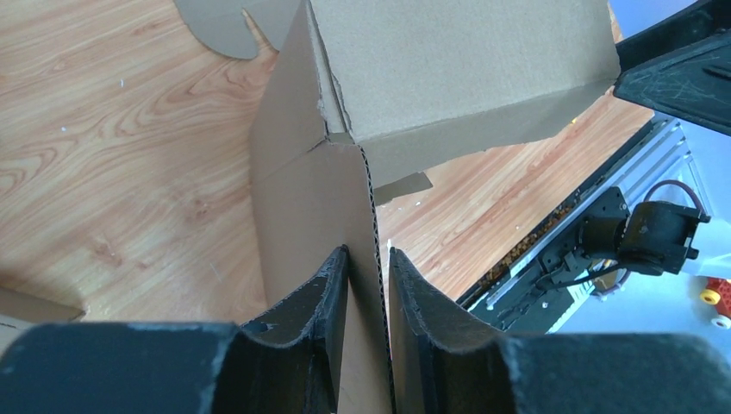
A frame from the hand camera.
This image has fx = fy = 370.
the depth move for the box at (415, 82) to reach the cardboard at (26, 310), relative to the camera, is farther
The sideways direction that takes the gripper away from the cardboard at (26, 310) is right.
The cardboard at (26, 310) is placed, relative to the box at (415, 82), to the left in this shot.
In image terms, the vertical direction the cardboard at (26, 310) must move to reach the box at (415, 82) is up.
